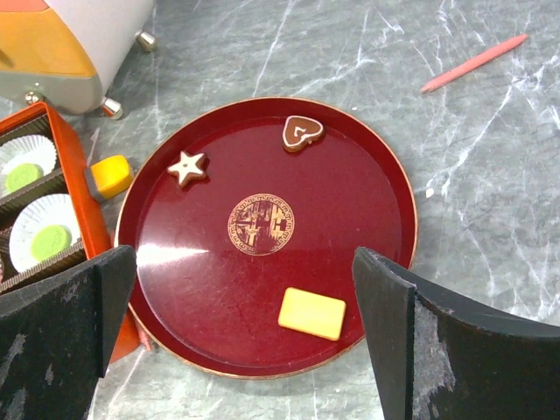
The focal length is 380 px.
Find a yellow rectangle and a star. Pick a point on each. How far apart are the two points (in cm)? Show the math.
Yellow rectangle: pixel (311, 312), depth ~ 34.1 cm
Star: pixel (185, 170), depth ~ 43.3 cm
Offset across the image ~ 19.0 cm
Depth offset = 43.3 - 34.1 = 9.2 cm
Distance = sqrt(offset across the image**2 + depth offset**2) = sqrt(19.0**2 + 9.2**2) = 21.1 cm
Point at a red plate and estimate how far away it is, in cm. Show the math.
Pixel: (206, 301)
Edge pixels: (182, 358), (343, 112)
Apparent size = sqrt((343 - 182)**2 + (358 - 112)**2) = 294 px
True size ~ 29.9 cm
Distance from the camera = focal length * true size / apparent size = 380 * 29.9 / 294 = 38.6 cm
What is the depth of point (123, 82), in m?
0.539
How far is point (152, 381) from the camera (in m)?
0.353
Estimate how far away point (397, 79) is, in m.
0.454
